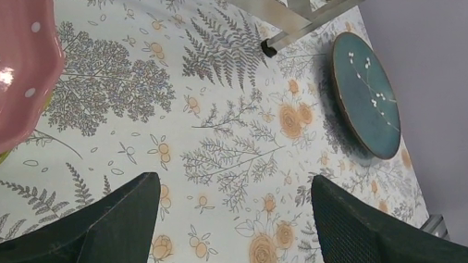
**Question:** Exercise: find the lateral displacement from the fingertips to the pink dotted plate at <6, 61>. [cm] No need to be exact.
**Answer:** 13 left

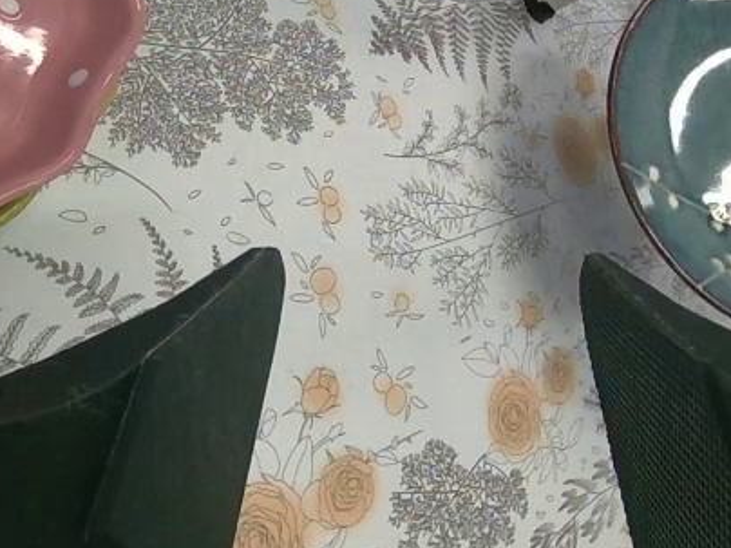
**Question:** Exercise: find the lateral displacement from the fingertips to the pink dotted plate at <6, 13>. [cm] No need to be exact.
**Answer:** 12 left

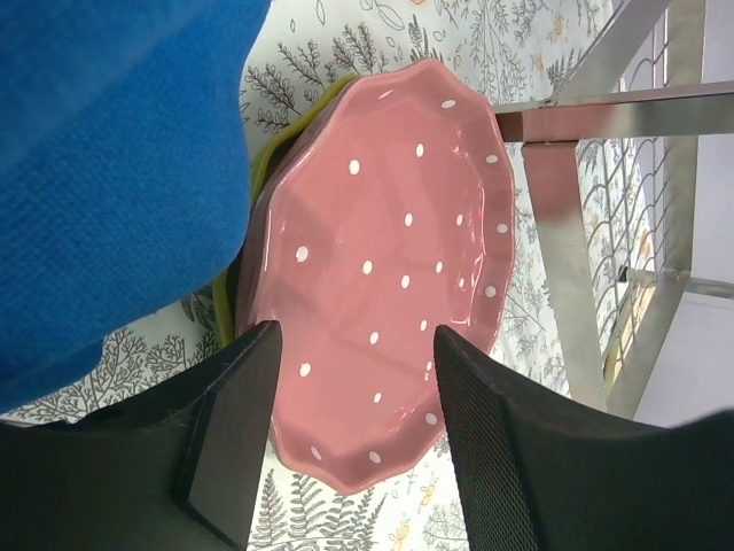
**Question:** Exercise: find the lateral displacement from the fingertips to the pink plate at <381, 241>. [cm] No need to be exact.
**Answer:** 1 right

